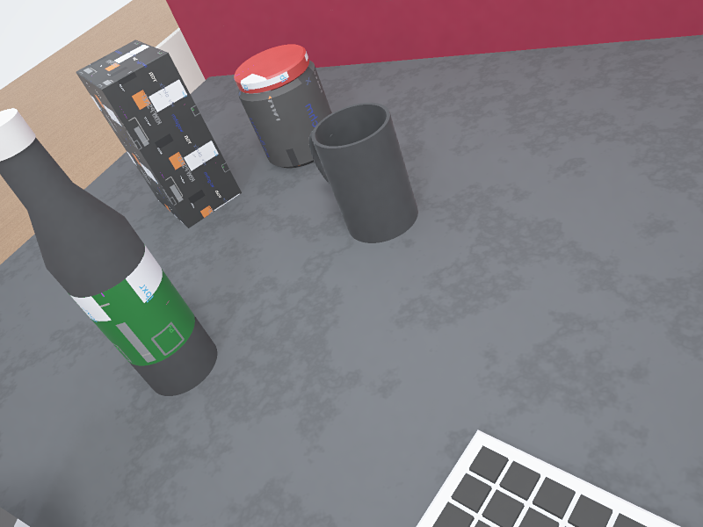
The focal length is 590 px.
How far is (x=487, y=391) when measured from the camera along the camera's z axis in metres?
0.382

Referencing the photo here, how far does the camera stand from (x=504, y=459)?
327 millimetres

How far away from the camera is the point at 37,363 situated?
0.548m

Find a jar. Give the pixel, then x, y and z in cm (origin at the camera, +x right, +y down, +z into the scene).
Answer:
(283, 102), at (-7.0, -16.6, 60.8)

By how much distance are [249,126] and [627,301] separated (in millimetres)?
545

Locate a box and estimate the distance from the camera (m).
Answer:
[161, 129], 0.580 m

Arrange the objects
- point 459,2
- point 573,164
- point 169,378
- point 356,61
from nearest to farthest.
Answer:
point 169,378
point 573,164
point 459,2
point 356,61

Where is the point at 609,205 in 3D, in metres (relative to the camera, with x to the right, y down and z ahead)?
(0.206, -0.046, 0.472)

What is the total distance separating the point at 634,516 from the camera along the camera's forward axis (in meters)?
0.290

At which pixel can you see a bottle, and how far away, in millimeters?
(105, 267), 382 millimeters

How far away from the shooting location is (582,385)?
36.5 centimetres

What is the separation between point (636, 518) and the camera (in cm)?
28.9

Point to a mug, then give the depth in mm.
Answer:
[365,171], 476 mm

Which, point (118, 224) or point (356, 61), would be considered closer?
point (118, 224)

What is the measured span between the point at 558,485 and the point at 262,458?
19.1 centimetres

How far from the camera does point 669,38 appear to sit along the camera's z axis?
0.628 m

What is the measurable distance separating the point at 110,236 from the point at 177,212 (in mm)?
261

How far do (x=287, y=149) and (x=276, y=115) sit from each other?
4.2 cm

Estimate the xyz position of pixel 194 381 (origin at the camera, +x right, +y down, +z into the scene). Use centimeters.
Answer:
(-12.3, 9.2, 46.1)

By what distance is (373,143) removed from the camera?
0.464 m

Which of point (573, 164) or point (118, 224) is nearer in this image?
point (118, 224)
